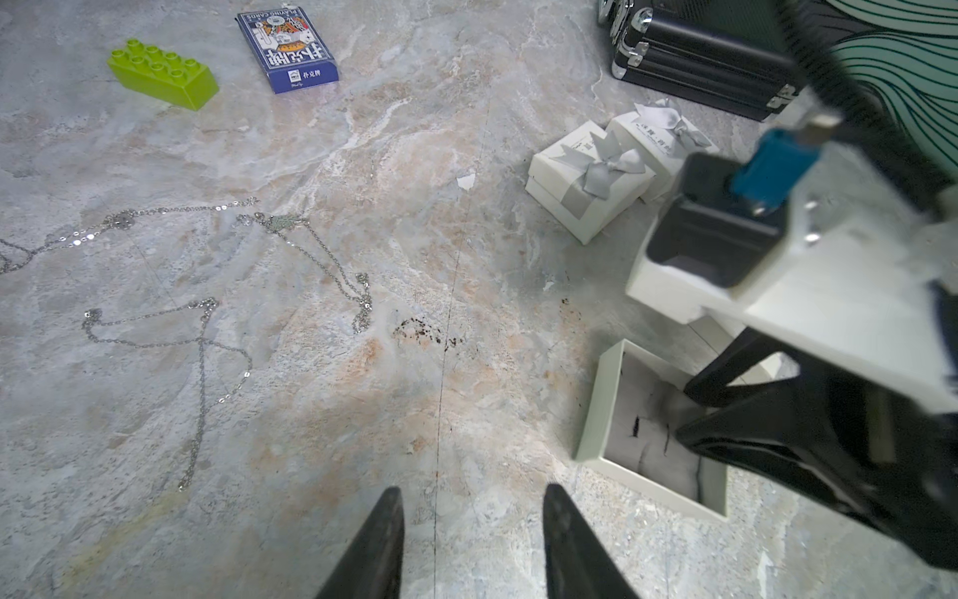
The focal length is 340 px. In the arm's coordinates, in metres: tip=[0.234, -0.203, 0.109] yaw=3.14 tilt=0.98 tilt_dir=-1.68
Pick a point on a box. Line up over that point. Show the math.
Box: pixel (294, 57)
Where the gripper would land: (444, 498)
Gap right in the picture ~ -0.147 m
Gap up in the picture ~ 0.324 m
Picture right, in the arm's axes = (cos(yaw), sin(yaw)) = (cos(3.14), sin(3.14)) = (-1.000, 0.002)
Picture up, in the arm's axes = (-sin(yaw), cos(yaw)) = (-0.002, -1.000)
Move = gap right * picture right + gap up * picture up = -0.147 * (-1.000, 0.002) + 0.324 * (-0.002, -1.000) = (0.146, -0.324) m
Goal = tip + move = (0.234, -0.203) + (0.146, -0.324) = (0.380, -0.527) m
Length of the move = sqrt(0.146**2 + (-0.324)**2) = 0.355 m
Lined up already (within 0.02 m)? 0.355 >= 0.02, so no
